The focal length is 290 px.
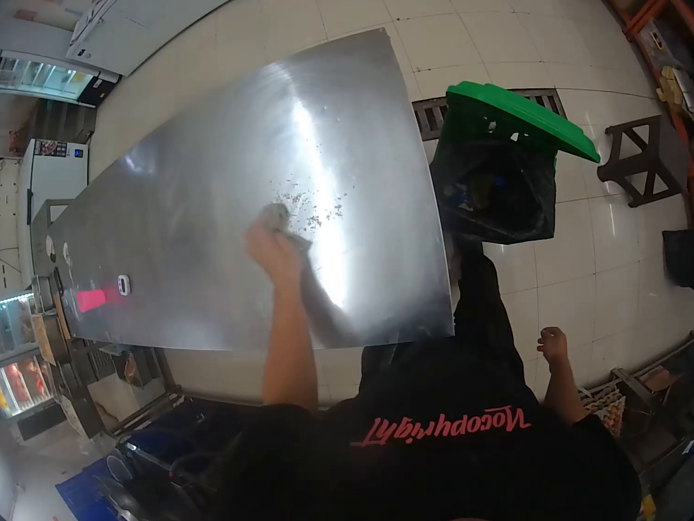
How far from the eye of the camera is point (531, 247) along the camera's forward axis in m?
1.197

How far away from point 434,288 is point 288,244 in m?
0.286

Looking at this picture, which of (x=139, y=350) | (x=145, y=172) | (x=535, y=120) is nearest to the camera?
(x=535, y=120)

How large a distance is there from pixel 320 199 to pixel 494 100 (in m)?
0.408

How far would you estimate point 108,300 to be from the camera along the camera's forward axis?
80.2cm

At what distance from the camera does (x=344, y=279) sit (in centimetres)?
55.0

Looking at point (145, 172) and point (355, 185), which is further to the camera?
point (145, 172)

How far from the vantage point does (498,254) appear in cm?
132.6

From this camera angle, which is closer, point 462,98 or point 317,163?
point 317,163

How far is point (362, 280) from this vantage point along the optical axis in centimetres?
54.0

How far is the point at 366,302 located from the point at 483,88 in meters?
0.505

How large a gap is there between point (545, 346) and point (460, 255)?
68.6 cm

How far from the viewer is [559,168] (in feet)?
3.752

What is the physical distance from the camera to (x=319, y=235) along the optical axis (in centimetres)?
55.1

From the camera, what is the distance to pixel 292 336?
1.534 ft

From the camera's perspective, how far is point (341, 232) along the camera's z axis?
1.769 feet

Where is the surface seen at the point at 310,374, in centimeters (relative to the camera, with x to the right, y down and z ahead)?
(-5.8, 18.6, 43.5)

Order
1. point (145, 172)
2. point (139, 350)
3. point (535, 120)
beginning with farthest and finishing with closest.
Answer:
point (139, 350) > point (145, 172) > point (535, 120)

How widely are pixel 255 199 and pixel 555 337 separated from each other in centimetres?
78.1

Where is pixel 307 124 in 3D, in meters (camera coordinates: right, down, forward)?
(-0.080, -0.283, 0.539)

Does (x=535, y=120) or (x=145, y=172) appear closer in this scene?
(x=535, y=120)

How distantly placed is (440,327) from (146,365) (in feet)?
7.218

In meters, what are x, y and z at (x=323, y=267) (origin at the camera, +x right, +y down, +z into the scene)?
(-0.046, 0.013, 0.555)
